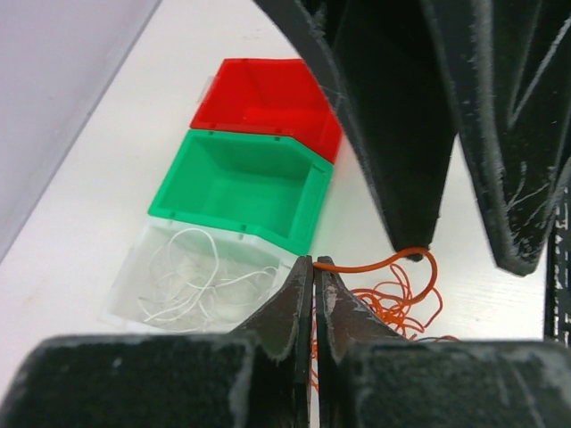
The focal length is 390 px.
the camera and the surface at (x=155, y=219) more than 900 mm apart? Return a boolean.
False
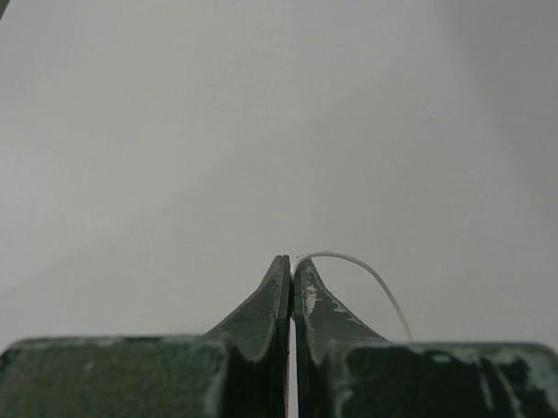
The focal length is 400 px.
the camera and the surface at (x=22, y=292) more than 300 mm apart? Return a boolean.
True
